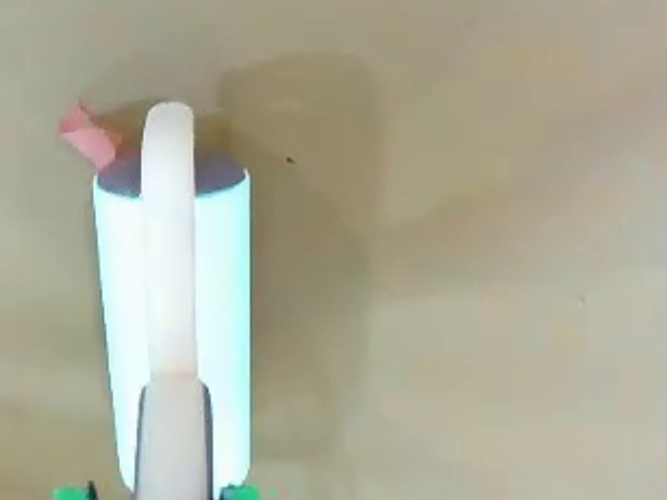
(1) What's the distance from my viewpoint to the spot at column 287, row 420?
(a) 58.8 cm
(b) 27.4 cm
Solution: b
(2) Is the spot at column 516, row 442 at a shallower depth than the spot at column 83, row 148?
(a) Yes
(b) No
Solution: b
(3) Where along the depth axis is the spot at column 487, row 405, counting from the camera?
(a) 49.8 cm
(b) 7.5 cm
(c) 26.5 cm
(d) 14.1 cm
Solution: c
